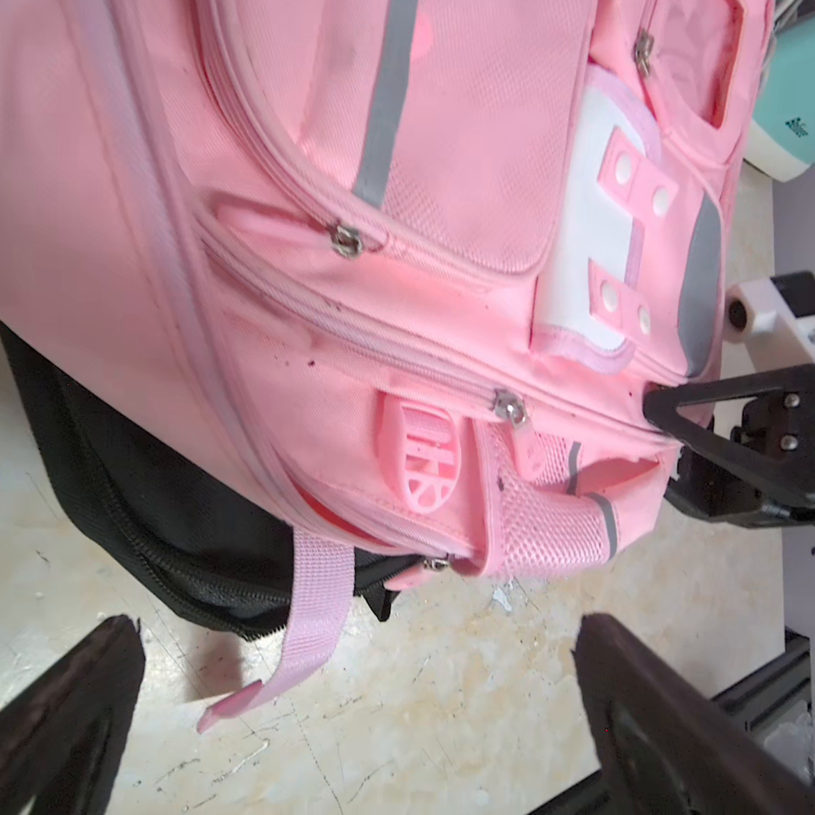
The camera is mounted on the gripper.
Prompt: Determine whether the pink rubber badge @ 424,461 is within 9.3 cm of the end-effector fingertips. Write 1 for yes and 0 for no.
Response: 1

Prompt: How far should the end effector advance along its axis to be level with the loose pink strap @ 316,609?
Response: About 4.5 cm along the axis.

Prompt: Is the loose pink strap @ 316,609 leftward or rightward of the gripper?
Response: From what I can see, left.

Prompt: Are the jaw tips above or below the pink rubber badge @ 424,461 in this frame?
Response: In the frame, the jaw tips are below the pink rubber badge @ 424,461.

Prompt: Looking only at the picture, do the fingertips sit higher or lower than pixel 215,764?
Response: In the picture, the fingertips appear higher than pixel 215,764.

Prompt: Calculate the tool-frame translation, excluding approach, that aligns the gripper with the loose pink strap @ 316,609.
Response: It's 1.1 cm left and 4.4 cm down in the gripper's frame.

